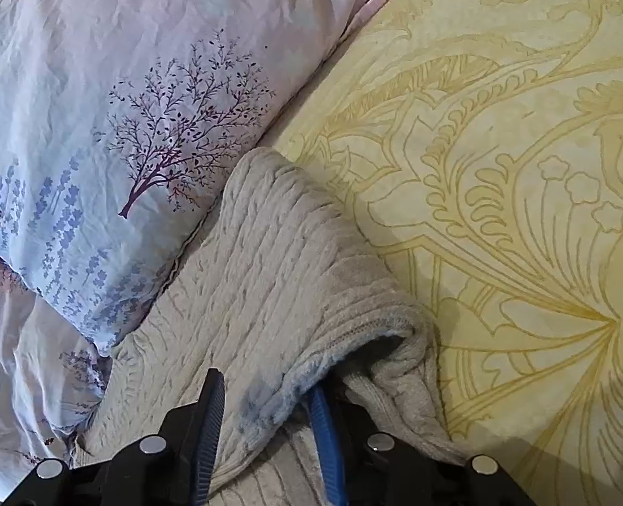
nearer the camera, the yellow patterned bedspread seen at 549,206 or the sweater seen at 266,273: the yellow patterned bedspread
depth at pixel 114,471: 2.2 inches
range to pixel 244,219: 7.1 inches
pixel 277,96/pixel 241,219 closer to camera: pixel 241,219
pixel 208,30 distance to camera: 7.0 inches
